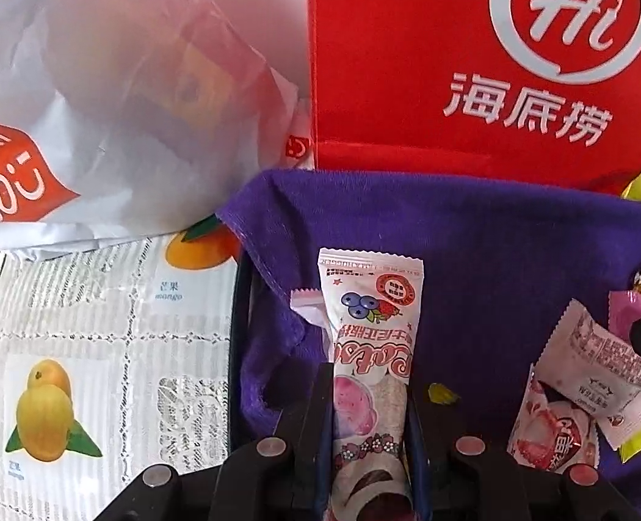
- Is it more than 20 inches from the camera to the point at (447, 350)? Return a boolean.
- False
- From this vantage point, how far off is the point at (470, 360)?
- Approx. 7.3 inches.
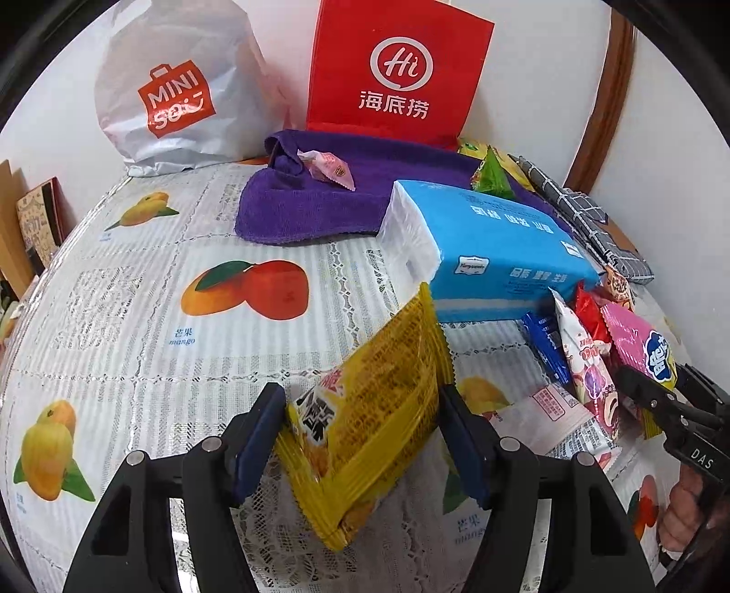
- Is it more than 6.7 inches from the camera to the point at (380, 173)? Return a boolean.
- True
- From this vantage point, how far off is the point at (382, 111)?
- Approx. 11.9 inches.
